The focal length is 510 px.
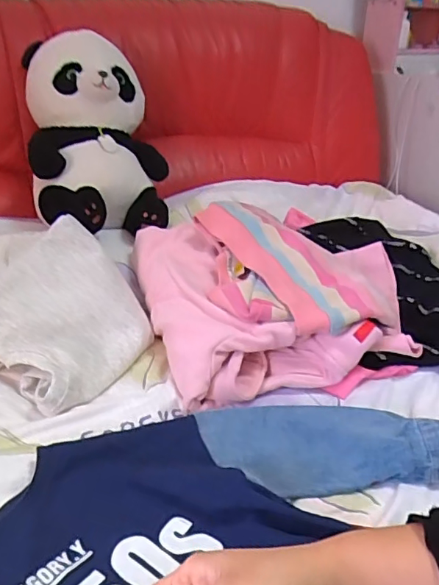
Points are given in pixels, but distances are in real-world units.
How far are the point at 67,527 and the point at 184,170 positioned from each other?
3.016 feet

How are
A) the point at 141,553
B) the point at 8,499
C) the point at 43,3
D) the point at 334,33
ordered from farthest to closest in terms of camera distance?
the point at 334,33, the point at 43,3, the point at 8,499, the point at 141,553

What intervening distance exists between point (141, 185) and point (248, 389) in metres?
0.531

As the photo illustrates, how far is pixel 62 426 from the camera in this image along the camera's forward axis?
2.099ft

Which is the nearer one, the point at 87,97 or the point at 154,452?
the point at 154,452

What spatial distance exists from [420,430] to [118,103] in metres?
0.807

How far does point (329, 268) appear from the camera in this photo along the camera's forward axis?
0.809m

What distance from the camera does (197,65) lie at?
1.370m

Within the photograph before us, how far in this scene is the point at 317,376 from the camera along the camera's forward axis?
0.714 meters

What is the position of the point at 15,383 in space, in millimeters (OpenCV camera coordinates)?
(-296, 132, 736)

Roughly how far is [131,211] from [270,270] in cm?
37.8

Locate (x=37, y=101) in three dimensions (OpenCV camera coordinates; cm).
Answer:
(-35.2, -36.7, 98.4)

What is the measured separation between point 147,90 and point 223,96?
26.0 centimetres

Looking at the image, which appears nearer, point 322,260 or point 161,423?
point 161,423

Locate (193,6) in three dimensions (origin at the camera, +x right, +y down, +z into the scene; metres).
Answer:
(-0.063, -0.677, 1.218)

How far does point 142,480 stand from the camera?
0.543 meters

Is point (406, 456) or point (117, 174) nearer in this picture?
point (406, 456)

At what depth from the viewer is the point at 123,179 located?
1.010 m

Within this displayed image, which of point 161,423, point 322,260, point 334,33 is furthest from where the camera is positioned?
point 334,33

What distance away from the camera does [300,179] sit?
1505mm

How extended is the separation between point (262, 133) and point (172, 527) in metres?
1.416

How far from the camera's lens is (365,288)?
774mm

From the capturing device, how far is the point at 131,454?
586 millimetres
